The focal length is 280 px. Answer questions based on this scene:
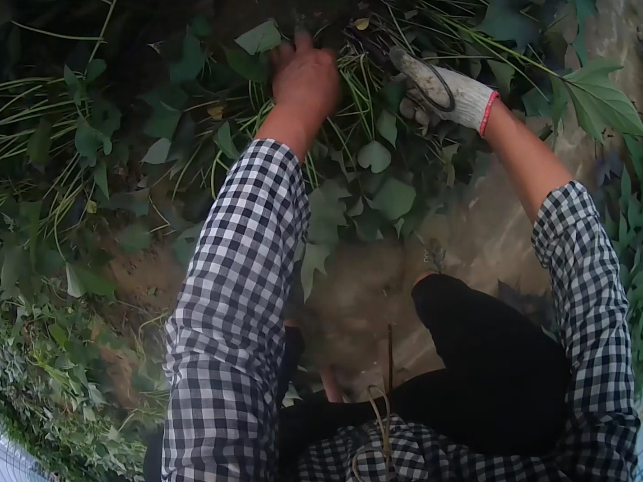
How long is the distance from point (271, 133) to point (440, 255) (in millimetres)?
396

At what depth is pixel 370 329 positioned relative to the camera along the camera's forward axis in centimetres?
64.1

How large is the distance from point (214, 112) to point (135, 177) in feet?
0.651

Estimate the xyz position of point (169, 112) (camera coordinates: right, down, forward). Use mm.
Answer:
(-184, -162, 278)

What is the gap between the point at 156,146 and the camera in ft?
0.982

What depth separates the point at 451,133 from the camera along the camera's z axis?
0.358 metres

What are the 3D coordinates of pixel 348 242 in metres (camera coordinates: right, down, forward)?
(0.055, 0.002, 0.572)

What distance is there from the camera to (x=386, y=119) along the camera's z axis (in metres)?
0.356

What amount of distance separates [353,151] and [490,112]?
210mm

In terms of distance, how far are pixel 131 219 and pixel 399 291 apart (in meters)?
0.573

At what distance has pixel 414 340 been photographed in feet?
2.193

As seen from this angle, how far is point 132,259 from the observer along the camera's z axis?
458 mm

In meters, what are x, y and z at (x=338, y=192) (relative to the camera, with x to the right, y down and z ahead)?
(0.025, -0.069, 0.396)

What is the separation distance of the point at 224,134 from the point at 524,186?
1.094 ft

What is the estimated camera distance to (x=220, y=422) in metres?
0.145

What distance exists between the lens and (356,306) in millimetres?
614

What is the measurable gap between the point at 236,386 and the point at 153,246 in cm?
39.2

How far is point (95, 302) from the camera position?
0.482 meters
